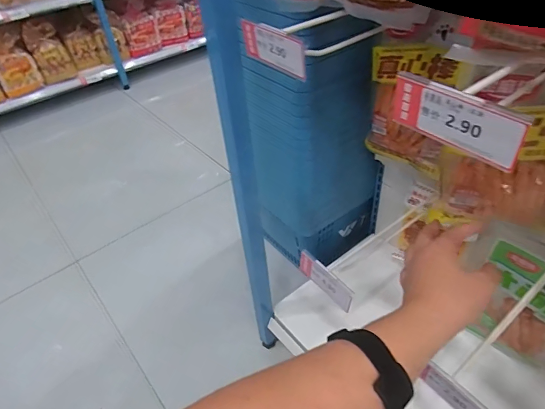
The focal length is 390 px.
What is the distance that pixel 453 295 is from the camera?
36.2 cm

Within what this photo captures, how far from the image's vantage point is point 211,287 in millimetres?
1117

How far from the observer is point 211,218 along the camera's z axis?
1.233 meters

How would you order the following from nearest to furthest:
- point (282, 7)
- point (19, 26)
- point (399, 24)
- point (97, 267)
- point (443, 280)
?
point (443, 280)
point (399, 24)
point (282, 7)
point (97, 267)
point (19, 26)

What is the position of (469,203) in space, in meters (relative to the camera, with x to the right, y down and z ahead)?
(0.262, -0.002, 0.523)

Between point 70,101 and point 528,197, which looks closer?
point 528,197

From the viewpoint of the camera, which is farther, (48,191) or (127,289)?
(48,191)

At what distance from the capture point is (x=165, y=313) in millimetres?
1062

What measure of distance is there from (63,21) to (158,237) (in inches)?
48.51

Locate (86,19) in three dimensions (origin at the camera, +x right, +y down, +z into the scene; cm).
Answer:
(-85.9, -85.9, 182.6)

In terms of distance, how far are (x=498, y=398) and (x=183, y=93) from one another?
1.929 metres

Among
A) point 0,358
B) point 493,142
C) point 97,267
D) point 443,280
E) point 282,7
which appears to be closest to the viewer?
point 493,142

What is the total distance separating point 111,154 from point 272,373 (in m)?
1.885

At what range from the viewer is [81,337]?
1.005 m

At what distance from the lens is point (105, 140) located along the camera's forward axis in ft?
6.518

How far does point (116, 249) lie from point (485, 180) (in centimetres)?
102.4

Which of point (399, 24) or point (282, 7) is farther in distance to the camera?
point (282, 7)

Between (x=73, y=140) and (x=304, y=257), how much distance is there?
1740 mm

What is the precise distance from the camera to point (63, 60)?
5.926 ft

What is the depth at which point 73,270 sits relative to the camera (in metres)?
1.132

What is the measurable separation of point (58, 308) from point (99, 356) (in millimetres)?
176

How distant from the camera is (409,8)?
0.392m

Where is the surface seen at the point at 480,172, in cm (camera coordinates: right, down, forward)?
(25.8, -4.0, 49.0)
